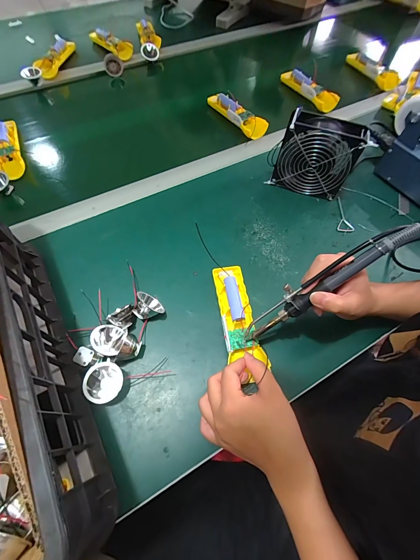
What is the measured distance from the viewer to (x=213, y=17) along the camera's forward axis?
78.9cm

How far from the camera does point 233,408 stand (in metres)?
0.264

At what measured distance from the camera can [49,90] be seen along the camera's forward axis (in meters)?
0.644

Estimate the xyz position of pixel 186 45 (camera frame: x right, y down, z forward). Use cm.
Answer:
(-6.3, -63.4, 72.8)

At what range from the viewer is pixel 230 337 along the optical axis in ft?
1.144

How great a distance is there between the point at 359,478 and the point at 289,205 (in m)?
0.399

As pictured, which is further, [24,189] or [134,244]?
[24,189]

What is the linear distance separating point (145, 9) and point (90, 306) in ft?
3.277

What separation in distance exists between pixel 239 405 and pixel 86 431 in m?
0.181

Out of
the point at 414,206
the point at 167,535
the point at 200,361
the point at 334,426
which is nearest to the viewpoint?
the point at 334,426

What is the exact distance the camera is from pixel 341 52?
847 millimetres

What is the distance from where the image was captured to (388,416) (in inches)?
9.67

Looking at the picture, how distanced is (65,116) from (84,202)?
1.285ft

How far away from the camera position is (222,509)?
409mm

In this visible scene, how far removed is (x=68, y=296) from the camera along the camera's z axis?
15.26 inches

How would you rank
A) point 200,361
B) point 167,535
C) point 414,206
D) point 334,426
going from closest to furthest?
point 334,426 < point 200,361 < point 167,535 < point 414,206

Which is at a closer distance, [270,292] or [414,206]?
[270,292]

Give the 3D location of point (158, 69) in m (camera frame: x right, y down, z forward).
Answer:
(-0.139, -0.569, 0.726)

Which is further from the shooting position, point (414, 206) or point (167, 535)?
point (414, 206)

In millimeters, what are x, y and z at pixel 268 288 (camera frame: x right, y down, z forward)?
(89, 13, 409)

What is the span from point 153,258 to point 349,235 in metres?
0.330

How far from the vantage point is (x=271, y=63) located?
0.882 meters

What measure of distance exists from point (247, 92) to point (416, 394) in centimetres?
109.5
